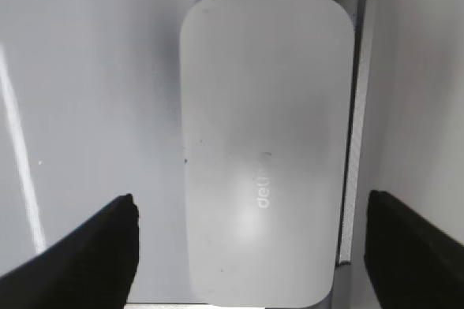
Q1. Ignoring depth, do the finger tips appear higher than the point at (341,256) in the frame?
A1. Yes.

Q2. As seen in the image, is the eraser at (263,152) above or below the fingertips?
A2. Above.

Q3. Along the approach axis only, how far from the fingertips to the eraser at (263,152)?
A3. 40 millimetres.

